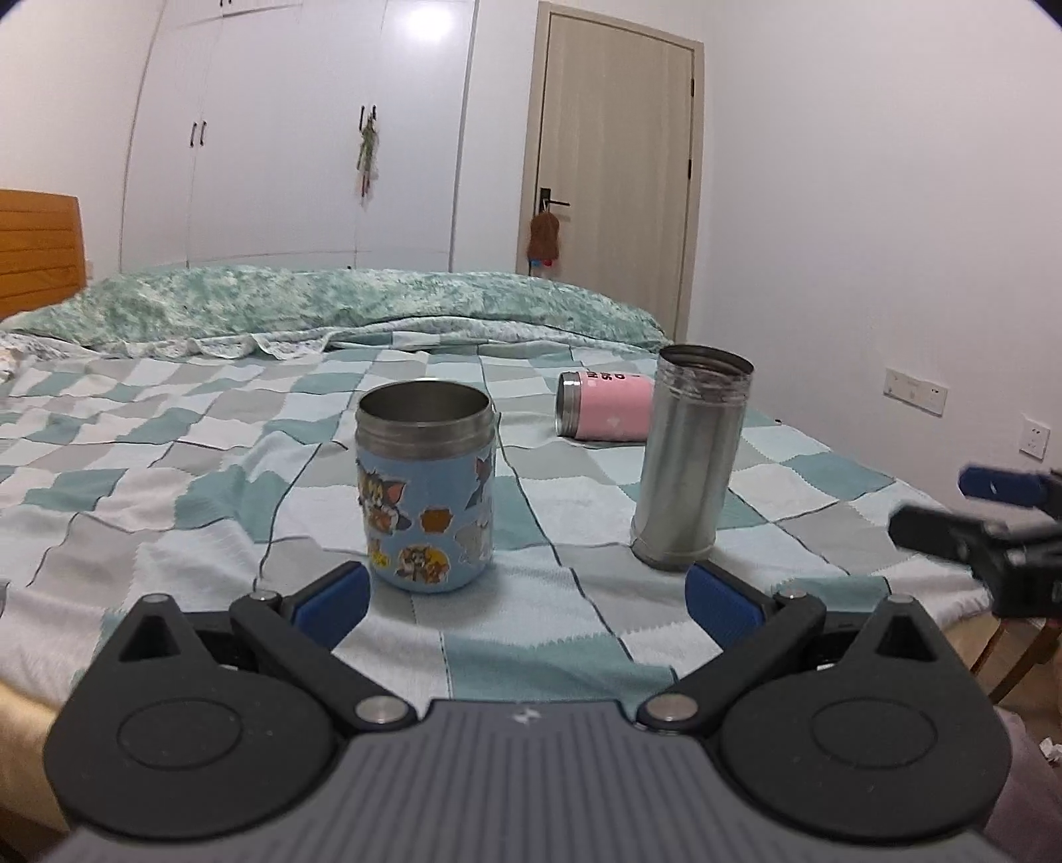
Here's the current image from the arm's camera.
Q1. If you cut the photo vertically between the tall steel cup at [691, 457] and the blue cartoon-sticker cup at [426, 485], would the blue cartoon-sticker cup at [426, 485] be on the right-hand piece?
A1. no

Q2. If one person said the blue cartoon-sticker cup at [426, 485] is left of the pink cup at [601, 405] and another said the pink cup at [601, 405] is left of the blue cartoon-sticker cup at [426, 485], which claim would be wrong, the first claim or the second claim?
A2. the second claim

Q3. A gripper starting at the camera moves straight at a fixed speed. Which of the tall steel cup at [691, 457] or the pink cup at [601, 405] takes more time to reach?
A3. the pink cup

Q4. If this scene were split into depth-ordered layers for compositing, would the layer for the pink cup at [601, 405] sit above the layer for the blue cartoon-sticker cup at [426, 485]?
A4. no

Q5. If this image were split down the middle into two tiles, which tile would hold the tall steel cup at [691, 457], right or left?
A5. right

